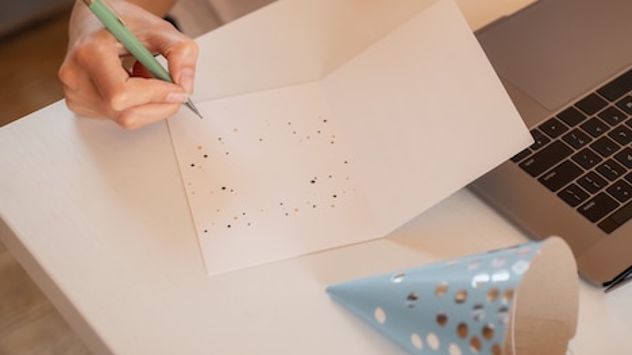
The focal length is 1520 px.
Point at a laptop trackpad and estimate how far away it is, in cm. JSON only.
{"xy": [577, 39], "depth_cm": 120.0}
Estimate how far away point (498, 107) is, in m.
1.099
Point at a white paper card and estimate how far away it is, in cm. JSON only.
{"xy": [345, 146], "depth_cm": 110.7}
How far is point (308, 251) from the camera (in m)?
1.043
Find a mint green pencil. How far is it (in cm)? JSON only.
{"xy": [118, 29], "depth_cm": 107.8}
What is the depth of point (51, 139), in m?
1.105
